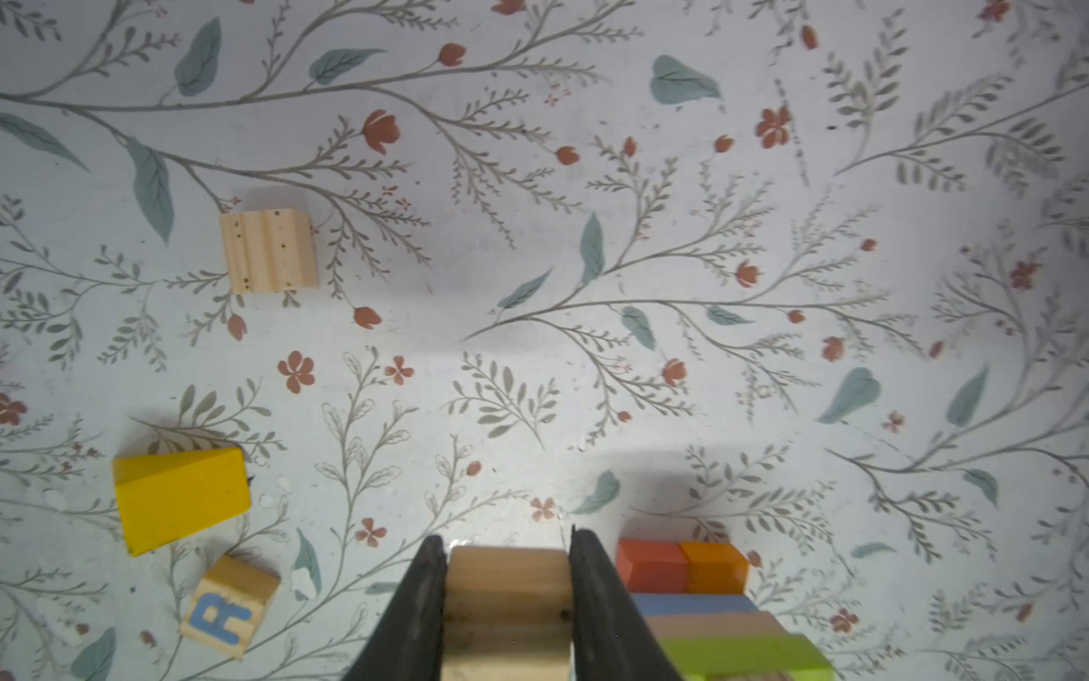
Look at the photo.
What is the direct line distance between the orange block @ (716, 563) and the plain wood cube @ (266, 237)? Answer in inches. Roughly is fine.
about 9 inches
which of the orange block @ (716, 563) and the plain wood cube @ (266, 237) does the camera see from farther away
the orange block
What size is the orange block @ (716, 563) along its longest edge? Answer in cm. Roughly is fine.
about 3 centimetres
